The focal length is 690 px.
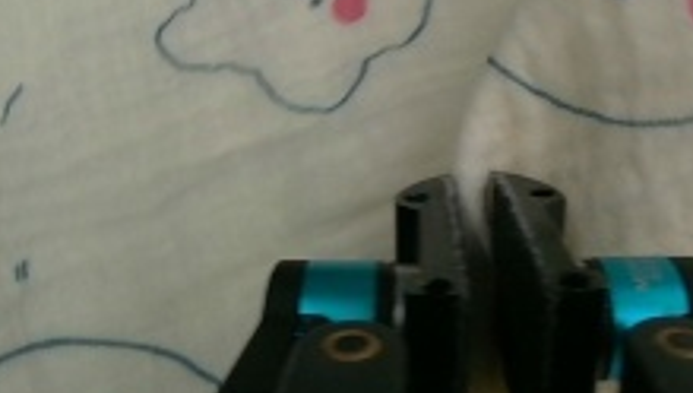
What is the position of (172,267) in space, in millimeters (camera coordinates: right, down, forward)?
(-31, 13, 128)

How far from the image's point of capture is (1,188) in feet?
0.461

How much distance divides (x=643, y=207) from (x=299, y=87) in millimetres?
71

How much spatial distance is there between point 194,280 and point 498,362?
0.194 ft

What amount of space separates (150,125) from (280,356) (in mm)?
79

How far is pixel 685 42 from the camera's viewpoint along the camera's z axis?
9.8cm

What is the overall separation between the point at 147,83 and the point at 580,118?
0.087 meters

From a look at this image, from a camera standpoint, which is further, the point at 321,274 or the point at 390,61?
the point at 390,61

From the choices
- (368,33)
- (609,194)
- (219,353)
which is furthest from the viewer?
(368,33)

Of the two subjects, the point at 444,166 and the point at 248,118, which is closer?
the point at 444,166

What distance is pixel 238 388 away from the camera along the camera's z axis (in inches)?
2.86

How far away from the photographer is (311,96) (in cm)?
13.8

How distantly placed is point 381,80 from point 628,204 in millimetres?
57

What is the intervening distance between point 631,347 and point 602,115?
1.87 inches

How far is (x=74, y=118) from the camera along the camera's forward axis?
14.4 cm

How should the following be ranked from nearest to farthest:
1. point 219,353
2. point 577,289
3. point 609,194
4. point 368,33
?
point 577,289, point 609,194, point 219,353, point 368,33

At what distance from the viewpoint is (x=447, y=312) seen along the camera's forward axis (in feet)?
0.245

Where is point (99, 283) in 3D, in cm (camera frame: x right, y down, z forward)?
(-4.5, 1.6, 12.9)

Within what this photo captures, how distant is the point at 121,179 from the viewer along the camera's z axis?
13.7 centimetres

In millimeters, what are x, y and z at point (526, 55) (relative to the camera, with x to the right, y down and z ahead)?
(30, -23, 112)

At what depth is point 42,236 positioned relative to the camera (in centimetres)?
13.5

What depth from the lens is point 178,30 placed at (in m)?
0.149

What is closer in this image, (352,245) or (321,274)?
(321,274)
